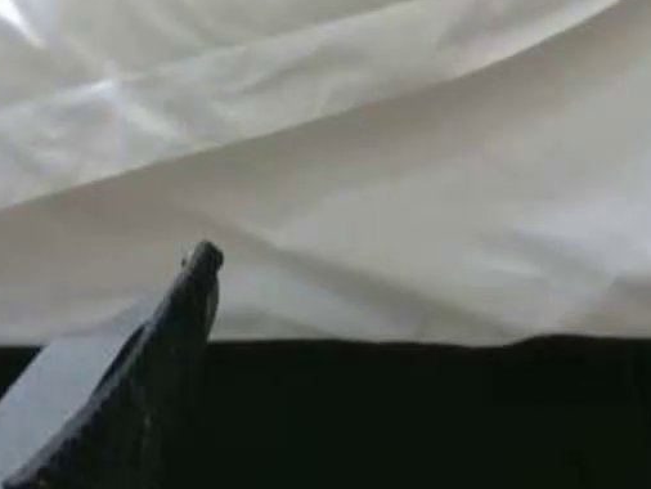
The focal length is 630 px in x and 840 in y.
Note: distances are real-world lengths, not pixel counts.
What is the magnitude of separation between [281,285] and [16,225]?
0.472 ft

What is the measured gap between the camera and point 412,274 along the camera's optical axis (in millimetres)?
386

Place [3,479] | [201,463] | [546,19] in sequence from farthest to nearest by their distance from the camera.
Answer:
[201,463], [546,19], [3,479]

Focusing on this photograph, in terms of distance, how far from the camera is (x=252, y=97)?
357 millimetres

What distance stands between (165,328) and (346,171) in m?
0.27

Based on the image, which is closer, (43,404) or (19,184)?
(43,404)

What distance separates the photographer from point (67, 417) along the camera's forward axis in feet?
0.29

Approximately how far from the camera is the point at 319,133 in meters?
0.37

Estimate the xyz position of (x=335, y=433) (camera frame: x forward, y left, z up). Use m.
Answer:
(0.433, -0.007, -0.098)

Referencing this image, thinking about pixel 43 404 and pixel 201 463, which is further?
pixel 201 463

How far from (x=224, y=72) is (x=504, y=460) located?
0.878 feet

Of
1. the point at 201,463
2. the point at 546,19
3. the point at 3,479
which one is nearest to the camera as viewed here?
the point at 3,479

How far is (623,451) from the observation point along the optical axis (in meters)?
0.42

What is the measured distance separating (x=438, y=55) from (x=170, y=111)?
146 millimetres

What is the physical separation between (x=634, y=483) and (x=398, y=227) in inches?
9.35

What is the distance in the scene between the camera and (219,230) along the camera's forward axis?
0.38m

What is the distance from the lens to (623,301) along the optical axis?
364 millimetres

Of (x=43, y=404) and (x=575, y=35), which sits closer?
(x=43, y=404)

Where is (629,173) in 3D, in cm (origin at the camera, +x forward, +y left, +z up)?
(35.9, -18.5, 3.4)

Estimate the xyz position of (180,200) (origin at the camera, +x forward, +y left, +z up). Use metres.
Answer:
(0.377, 0.079, 0.018)

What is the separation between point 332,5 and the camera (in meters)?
0.34

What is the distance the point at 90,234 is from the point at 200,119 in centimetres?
8.1

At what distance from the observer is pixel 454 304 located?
38.6 centimetres
